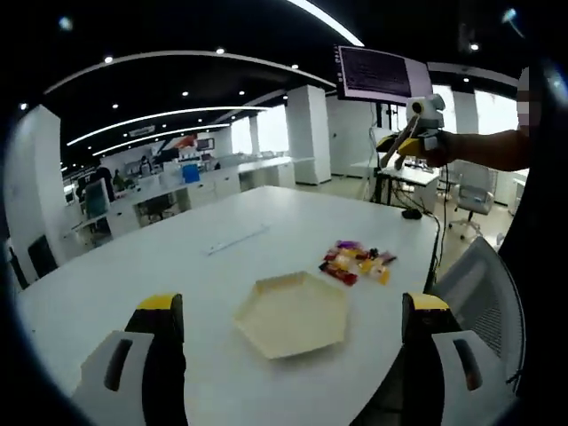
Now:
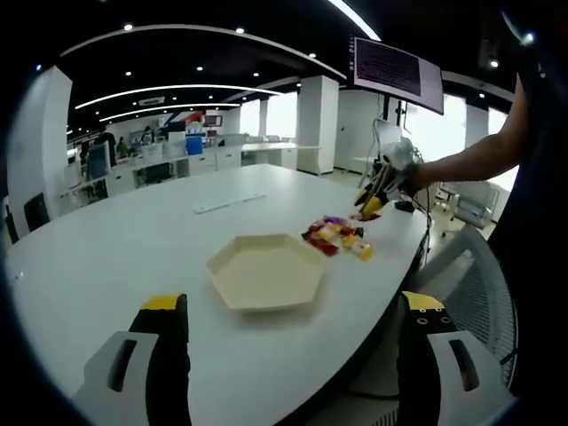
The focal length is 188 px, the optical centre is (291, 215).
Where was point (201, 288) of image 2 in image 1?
[232, 339]
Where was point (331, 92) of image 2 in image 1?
[318, 100]
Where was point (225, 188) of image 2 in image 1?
[232, 221]
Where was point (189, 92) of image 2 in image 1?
[178, 118]
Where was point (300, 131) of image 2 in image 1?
[293, 144]
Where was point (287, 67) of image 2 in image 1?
[272, 81]
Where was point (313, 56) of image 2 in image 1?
[296, 67]
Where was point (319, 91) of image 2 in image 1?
[307, 101]
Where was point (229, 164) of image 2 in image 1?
[228, 188]
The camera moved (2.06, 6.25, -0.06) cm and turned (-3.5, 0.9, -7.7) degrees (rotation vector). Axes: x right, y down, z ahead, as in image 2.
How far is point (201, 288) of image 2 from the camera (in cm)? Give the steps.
Same point in image 1: (232, 339)
Lens distortion: too large to triangulate
Depth by eye ≈ 28.9 cm
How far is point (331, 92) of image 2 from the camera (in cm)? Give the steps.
Same point in image 1: (318, 100)
Lens distortion: too large to triangulate
Depth by eye ≈ 390.1 cm
